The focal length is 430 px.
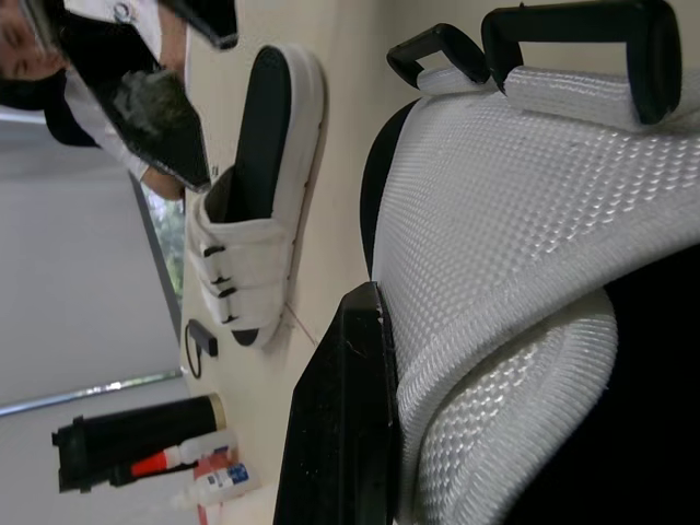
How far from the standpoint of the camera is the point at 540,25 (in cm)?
6.3

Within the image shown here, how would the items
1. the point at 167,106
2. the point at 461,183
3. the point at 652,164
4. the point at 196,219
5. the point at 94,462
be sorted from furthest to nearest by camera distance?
the point at 94,462 → the point at 196,219 → the point at 167,106 → the point at 461,183 → the point at 652,164

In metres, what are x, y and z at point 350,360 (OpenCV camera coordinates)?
(0.000, 0.014, 0.063)

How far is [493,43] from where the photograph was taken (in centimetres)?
7.1

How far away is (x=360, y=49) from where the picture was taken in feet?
0.806

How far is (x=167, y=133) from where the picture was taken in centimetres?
15.0

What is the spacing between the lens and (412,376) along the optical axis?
0.057 meters

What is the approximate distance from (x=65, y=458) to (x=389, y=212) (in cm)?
52.9

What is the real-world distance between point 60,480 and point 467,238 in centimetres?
56.0

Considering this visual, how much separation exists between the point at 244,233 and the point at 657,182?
28.0 centimetres

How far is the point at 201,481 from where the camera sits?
0.446 m

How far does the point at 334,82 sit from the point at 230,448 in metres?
0.430

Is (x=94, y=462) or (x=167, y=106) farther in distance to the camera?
(x=94, y=462)

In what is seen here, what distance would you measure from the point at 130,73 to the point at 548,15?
0.144m

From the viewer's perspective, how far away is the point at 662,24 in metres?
0.050

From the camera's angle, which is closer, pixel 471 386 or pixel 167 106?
pixel 471 386

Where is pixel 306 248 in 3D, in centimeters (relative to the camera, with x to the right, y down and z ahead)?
(-3.2, -1.0, 32.0)

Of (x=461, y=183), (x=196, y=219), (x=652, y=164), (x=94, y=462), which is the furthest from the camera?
(x=94, y=462)

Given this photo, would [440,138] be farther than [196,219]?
No

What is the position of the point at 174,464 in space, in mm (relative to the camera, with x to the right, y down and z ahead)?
(-198, 227, 480)

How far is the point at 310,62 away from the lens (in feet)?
0.905

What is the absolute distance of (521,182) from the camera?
0.064 m
